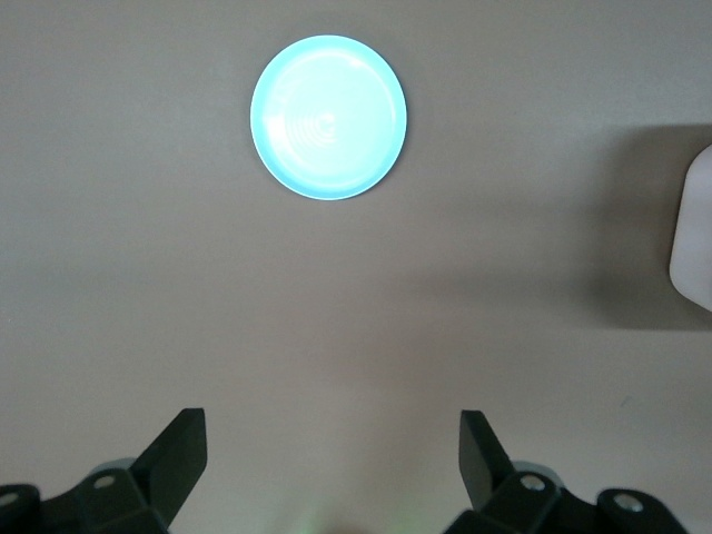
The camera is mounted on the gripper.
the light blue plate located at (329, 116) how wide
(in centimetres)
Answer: 18.9 cm
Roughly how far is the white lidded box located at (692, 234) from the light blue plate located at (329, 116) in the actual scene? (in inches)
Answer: 17.4 in
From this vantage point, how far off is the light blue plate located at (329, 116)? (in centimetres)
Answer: 52.0 cm
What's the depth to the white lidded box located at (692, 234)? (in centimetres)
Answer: 48.8 cm
